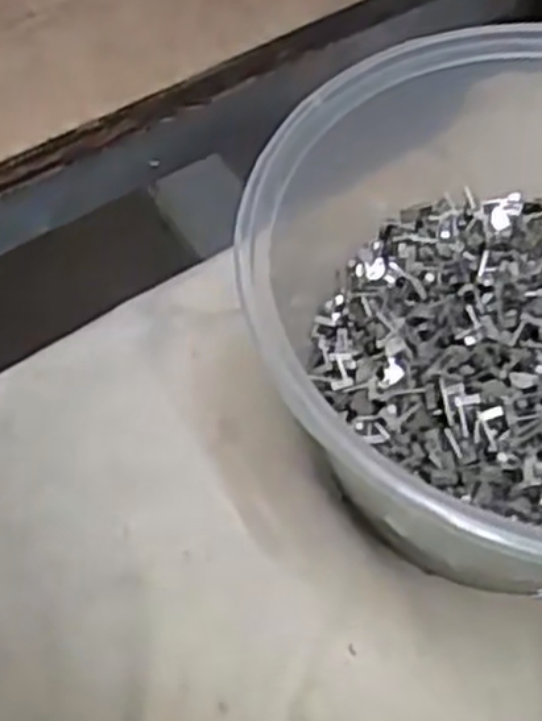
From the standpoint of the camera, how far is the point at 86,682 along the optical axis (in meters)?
0.226

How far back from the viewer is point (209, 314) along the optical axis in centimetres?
28.6

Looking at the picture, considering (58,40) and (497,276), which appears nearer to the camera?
(497,276)

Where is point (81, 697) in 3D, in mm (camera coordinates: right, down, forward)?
(-44, 78, 224)

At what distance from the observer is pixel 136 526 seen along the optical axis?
0.250 m

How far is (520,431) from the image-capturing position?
0.234m

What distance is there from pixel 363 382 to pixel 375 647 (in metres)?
0.065

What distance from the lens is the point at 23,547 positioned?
0.247 meters

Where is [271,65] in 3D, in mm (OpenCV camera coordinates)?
(0, -96, 315)

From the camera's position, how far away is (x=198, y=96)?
30.7 centimetres

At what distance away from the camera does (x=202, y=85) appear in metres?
0.304

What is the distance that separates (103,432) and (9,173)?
0.277 ft

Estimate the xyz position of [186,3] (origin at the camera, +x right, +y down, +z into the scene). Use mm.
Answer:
(-28, -118, 319)

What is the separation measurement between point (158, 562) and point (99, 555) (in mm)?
16

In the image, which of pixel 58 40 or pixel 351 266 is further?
pixel 58 40

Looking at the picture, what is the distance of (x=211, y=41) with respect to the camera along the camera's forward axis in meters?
0.307

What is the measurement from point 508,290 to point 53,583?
135 millimetres

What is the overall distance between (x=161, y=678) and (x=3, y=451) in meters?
0.079

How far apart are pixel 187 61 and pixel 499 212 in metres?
0.106

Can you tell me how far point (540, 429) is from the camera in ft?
0.765
